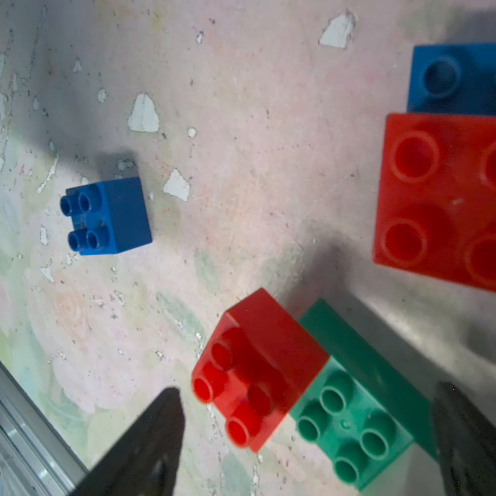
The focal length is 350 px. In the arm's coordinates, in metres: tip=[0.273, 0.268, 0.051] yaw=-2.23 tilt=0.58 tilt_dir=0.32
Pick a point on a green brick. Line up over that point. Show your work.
Green brick: at (340, 416)
Spot straight below the gripper: (315, 373)
Error right in the image ≈ 0.004 m
Error up in the image ≈ -0.018 m
Image right, in the arm's axes = (cos(yaw), sin(yaw)) = (cos(-2.23), sin(-2.23)) = (-0.612, -0.790)
Image up, in the arm's axes = (-sin(yaw), cos(yaw)) = (0.790, -0.612)
Move = error right * image right + error up * image up = 0.004 * (-0.612, -0.790) + (-0.018) * (0.790, -0.612) = (-0.017, 0.008) m
Target = tip + move = (0.273, 0.268) + (-0.017, 0.008) = (0.256, 0.276) m
Distance to move = sqrt((-0.017)^2 + 0.008^2) = 0.019 m
Lined up to begin with (within 0.02 m)? 0.019 < 0.02, so yes
